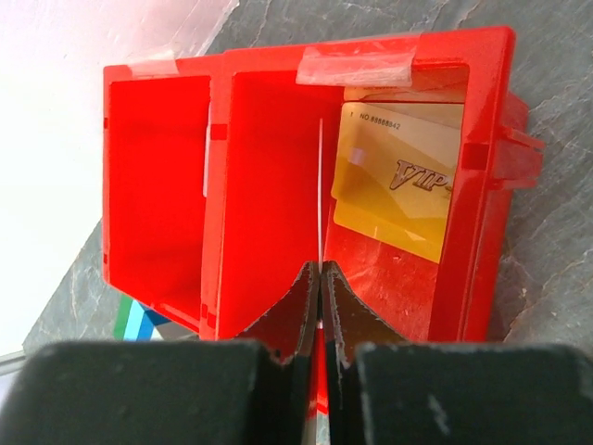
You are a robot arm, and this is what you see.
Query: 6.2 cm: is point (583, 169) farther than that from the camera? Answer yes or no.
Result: Yes.
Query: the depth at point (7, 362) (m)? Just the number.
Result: 0.77
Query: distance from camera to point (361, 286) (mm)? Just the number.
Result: 229
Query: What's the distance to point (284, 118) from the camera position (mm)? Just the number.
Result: 197
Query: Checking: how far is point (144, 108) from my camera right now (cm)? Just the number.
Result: 27
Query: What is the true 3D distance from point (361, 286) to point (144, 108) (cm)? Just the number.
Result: 18
